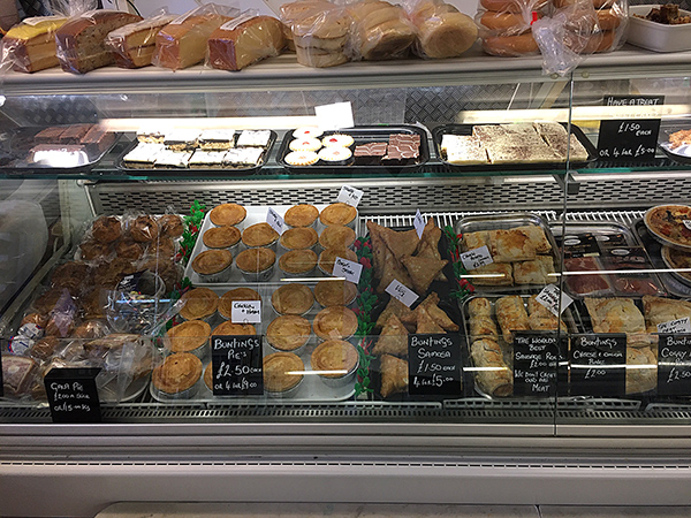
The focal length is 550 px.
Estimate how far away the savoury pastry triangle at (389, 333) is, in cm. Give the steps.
Edges: (392, 314), (392, 355)
Physical span ≈ 16.1 cm
Apparent span = 355 - 314 = 41 px
Depth = focal length × physical span / apparent span = 550 × 16.1 / 41 = 216.0 cm
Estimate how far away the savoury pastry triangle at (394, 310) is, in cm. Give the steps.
Edges: (397, 299), (379, 329)
Physical span ≈ 14.7 cm
Apparent span = √((397 - 379)² + (329 - 299)²) = 35 px
Depth = focal length × physical span / apparent span = 550 × 14.7 / 35 = 231.0 cm
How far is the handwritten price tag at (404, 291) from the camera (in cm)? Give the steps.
Edges: (389, 284), (415, 302)
Physical span ≈ 14.1 cm
Apparent span = √((415 - 389)² + (302 - 284)²) = 32 px
Depth = focal length × physical span / apparent span = 550 × 14.1 / 32 = 242.3 cm
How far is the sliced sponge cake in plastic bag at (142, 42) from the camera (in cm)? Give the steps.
Edges: (106, 47), (176, 16)
Physical span ≈ 25.9 cm
Apparent span = √((176 - 106)² + (47 - 16)²) = 77 px
Depth = focal length × physical span / apparent span = 550 × 25.9 / 77 = 185.0 cm
